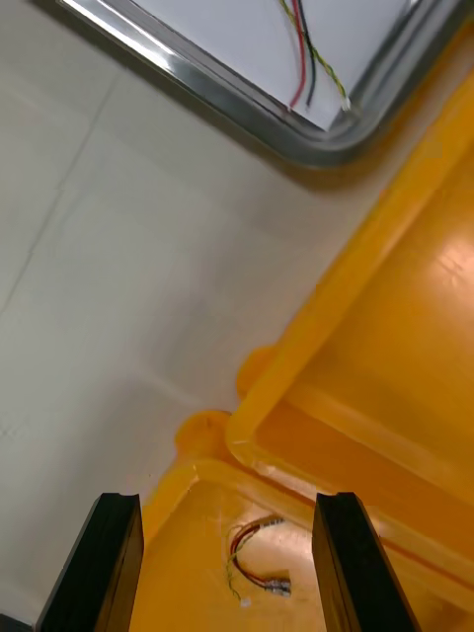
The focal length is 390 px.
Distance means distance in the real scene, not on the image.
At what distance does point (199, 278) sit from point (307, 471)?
133 millimetres

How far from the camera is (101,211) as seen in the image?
239mm

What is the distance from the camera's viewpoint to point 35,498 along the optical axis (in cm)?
30.4

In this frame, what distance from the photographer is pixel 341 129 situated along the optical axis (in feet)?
0.736

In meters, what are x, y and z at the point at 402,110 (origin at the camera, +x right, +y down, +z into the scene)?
(0.099, -0.117, 0.220)

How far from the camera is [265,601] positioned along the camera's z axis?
13.20 inches

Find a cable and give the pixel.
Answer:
(269,585)

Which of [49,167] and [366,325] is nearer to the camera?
[49,167]

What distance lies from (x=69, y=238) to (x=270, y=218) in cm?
12.6

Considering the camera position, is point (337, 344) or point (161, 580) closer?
point (337, 344)

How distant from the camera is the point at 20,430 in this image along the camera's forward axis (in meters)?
0.286

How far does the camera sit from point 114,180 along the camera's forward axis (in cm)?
23.5

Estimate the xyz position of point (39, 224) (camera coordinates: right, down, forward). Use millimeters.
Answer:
(-117, -57, 241)

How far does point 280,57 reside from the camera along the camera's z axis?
214 mm

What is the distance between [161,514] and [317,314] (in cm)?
14.8

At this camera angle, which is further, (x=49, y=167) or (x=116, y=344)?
(x=116, y=344)

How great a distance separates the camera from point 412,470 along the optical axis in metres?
0.295

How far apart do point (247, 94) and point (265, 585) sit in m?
0.370
